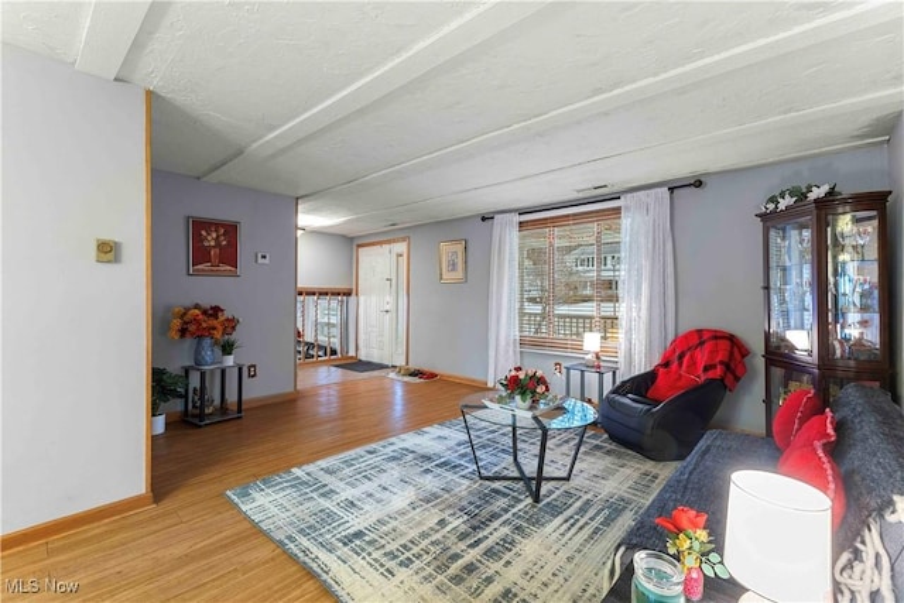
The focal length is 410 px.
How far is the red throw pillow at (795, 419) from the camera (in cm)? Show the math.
Edges: (815, 392), (772, 437)
True size ≈ 30.9 cm
Apparent size = sqrt((815 - 772)^2 + (437 - 392)^2) = 62 px
Distance from the camera = focal length * true size / apparent size = 410 * 30.9 / 62 = 204.3 cm
